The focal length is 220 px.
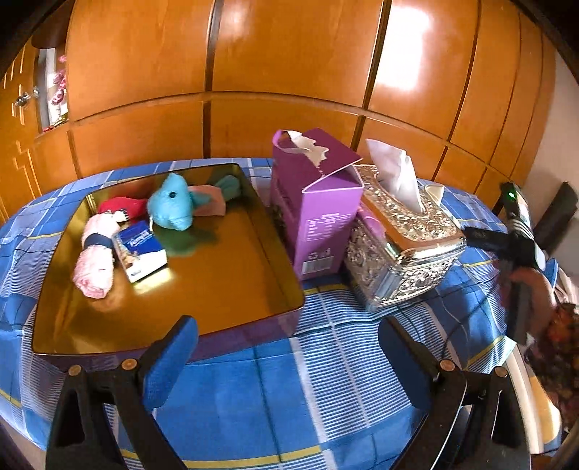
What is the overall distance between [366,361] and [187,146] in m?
0.542

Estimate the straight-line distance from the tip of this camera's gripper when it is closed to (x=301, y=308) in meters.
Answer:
0.036

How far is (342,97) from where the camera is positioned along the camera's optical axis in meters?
0.438

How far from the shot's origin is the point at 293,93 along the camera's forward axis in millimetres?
414

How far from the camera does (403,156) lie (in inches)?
7.50

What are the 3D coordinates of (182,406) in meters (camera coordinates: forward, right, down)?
(0.132, -0.086, 0.127)

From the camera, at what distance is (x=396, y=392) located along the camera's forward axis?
15.9 cm

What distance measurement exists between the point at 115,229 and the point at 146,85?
0.349 meters

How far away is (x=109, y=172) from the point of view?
38.8 cm

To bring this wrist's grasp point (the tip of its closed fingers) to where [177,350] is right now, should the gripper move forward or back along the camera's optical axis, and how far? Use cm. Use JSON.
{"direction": "back", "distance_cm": 5.0}

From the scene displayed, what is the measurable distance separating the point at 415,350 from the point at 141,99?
592mm

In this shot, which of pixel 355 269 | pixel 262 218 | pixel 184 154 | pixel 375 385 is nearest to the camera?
pixel 375 385

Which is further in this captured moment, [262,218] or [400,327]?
[262,218]

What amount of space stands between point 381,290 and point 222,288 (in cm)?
16.2

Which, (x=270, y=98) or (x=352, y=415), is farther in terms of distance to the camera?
(x=270, y=98)

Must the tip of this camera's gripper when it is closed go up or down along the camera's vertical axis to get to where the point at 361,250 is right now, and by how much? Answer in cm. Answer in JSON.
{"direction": "up", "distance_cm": 3.6}

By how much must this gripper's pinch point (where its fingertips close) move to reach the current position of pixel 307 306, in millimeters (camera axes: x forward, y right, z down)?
(93, 21, 23)

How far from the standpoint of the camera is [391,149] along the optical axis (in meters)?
0.194

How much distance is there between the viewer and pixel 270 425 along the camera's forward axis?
134mm

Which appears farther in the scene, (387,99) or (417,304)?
(387,99)

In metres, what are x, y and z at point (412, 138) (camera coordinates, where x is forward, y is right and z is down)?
(0.550, 0.392, -0.355)

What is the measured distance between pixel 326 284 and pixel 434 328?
145 mm

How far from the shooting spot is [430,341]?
0.195 m

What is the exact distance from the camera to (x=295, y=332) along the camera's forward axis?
0.659 feet

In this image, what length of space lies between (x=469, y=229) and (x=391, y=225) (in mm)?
179

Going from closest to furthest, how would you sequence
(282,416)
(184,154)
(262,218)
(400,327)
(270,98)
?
(400,327), (282,416), (262,218), (270,98), (184,154)

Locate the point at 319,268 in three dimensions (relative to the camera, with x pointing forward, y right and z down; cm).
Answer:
(24.2, 3.5, 2.0)
